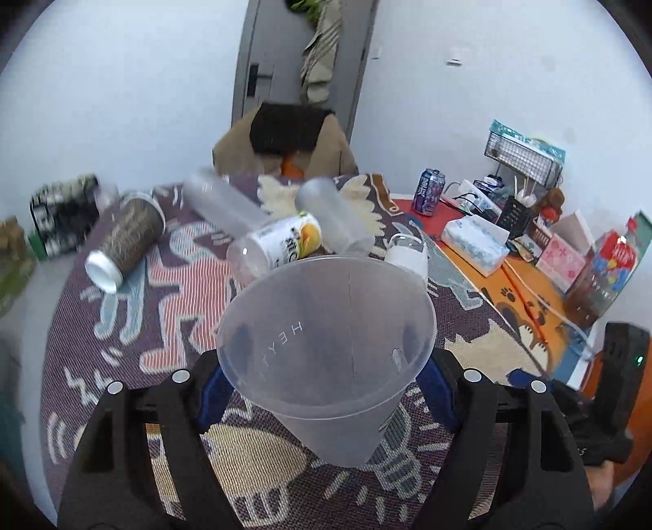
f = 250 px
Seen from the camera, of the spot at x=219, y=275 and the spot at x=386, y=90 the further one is the spot at x=386, y=90.
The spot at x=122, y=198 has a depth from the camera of 39.7 cm.
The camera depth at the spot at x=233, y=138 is 90.1 cm.
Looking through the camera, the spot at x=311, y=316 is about 12.4 cm away.
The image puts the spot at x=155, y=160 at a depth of 130.4 cm.
